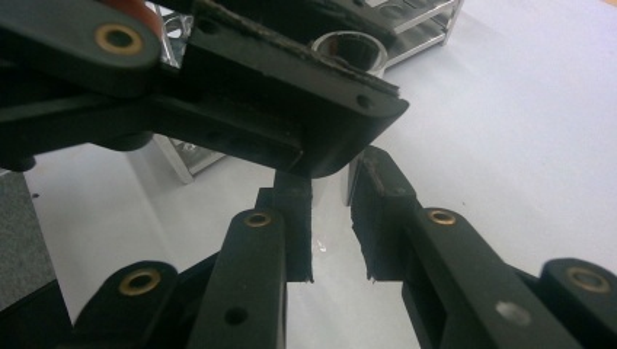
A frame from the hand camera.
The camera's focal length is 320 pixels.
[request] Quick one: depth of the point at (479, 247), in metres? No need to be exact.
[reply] The camera is 0.06m from the point at (479, 247).
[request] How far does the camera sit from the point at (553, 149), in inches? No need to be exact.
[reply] I'd say 8in.
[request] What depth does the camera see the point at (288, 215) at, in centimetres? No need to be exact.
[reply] Roughly 8cm.
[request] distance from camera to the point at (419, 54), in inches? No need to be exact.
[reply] Roughly 10in.
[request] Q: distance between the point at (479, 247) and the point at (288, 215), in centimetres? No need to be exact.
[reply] Somewhere around 4cm.
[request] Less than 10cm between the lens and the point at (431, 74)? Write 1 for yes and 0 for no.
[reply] 0
